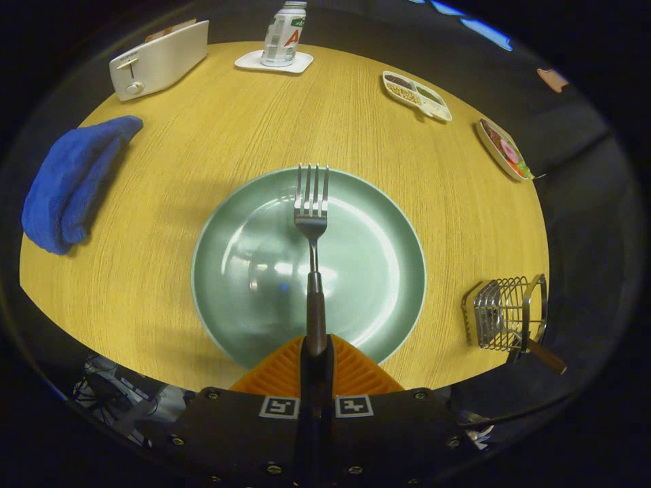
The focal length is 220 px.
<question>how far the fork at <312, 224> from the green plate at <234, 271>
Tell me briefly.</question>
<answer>Roughly 7.6 centimetres.</answer>
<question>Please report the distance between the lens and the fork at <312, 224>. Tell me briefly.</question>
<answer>It's 16.2 centimetres away.</answer>
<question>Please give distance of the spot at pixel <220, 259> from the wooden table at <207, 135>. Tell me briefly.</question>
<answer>roughly 16.8 centimetres</answer>
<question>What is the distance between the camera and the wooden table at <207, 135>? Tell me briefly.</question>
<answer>It's 19.8 centimetres away.</answer>
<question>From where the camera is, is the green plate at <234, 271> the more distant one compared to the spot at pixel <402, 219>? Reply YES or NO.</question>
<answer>NO.</answer>
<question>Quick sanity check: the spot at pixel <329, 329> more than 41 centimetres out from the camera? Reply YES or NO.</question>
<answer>NO.</answer>
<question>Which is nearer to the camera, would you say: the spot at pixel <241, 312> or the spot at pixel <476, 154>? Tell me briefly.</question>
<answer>That would be the spot at pixel <241, 312>.</answer>
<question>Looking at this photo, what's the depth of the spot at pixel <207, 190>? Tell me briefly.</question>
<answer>The depth is 18.6 centimetres.</answer>
